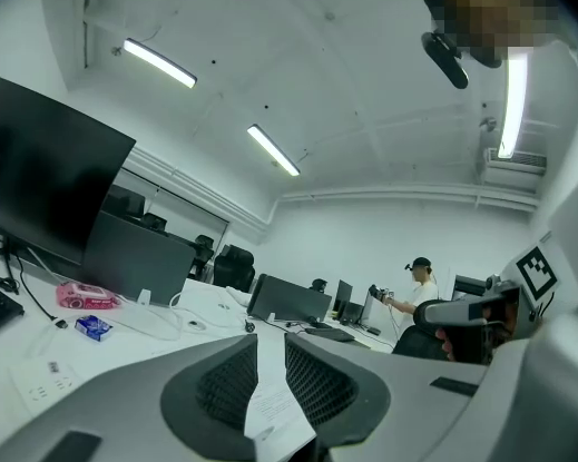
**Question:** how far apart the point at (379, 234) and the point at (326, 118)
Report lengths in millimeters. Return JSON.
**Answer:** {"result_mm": 2034}

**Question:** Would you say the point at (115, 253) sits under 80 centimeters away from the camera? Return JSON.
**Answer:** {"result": true}

